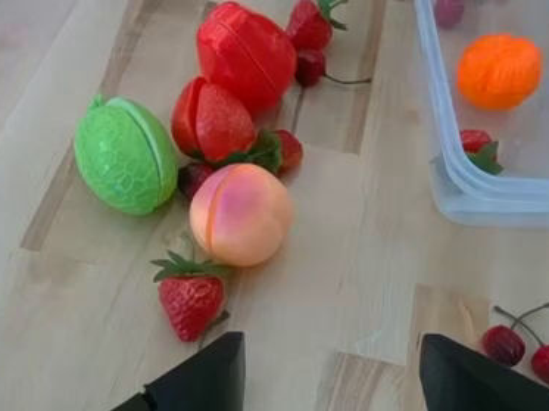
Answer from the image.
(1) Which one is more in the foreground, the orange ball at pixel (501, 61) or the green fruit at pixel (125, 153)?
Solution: green fruit
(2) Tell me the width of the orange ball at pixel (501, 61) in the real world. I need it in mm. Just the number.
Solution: 49
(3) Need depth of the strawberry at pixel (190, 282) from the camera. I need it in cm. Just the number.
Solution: 23.4
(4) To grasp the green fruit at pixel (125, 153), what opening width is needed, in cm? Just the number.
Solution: 6.0
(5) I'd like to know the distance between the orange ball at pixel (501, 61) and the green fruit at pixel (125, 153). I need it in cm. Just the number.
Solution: 23.1
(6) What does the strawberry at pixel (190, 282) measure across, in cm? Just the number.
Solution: 3.1
